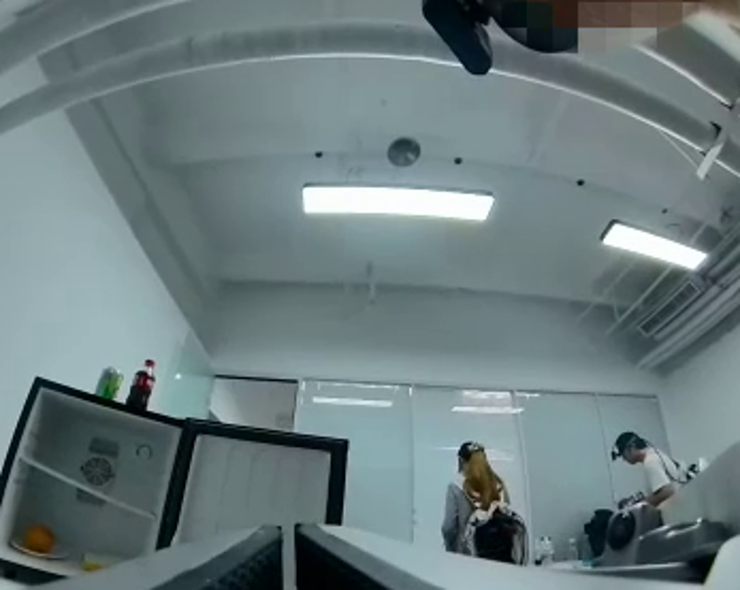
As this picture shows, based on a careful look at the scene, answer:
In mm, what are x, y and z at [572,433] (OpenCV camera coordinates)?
(2081, 1255, 2917)

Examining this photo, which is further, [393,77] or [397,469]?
[397,469]

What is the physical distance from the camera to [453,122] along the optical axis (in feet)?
6.292

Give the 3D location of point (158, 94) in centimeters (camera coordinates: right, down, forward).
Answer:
(-116.3, -128.8, 156.8)

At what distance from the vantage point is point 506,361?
3.107 metres

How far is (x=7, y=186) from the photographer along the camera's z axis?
0.724m

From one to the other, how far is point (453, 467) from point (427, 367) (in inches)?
36.32

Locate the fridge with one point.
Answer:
(88, 482)

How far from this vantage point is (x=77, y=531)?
0.446 m

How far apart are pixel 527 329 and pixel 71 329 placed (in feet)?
12.257

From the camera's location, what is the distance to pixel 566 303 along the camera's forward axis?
3.554m

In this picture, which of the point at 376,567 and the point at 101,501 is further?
the point at 101,501

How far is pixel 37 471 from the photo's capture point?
449 millimetres

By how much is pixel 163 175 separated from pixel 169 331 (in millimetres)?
1164

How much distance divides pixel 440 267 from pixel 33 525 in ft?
10.429

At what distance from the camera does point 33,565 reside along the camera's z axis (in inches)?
10.30

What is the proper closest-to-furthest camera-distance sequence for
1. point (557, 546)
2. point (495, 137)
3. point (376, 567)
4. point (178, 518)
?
point (376, 567) < point (178, 518) < point (495, 137) < point (557, 546)

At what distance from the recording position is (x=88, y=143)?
1258 mm
